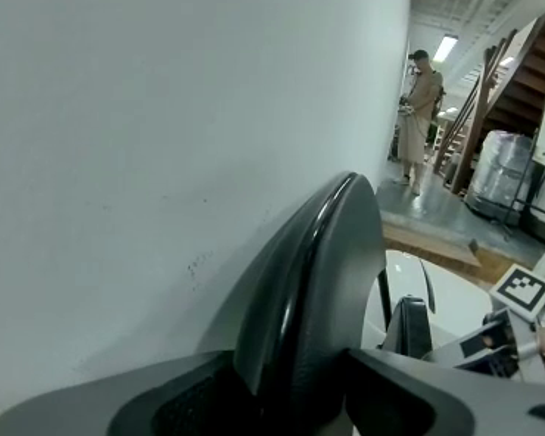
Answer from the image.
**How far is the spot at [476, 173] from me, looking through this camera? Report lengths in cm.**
Approximately 224.9 centimetres

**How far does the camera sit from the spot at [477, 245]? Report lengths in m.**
Approximately 1.412 metres

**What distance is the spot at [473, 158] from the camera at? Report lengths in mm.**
Approximately 2537 millimetres

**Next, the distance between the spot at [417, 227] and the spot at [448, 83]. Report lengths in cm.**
Approximately 404.0 centimetres

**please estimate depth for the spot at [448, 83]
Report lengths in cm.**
Approximately 343.4 centimetres

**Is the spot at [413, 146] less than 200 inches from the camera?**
Yes

